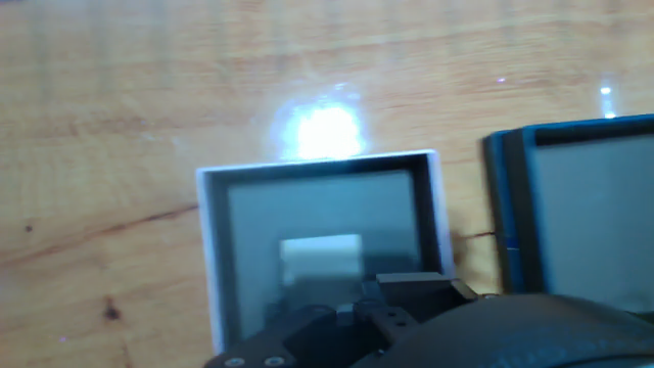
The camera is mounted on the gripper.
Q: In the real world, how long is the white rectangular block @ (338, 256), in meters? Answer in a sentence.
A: I'd guess 0.051 metres.
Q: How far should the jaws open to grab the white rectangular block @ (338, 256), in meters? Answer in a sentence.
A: I'd put it at 0.026 metres.
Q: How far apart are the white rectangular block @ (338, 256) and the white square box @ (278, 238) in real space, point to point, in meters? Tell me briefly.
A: roughly 0.066 metres
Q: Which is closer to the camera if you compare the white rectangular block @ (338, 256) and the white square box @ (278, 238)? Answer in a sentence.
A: The white rectangular block is the nearer one.
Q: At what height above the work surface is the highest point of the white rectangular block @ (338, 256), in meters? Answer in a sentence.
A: Its top is 0.057 metres up.
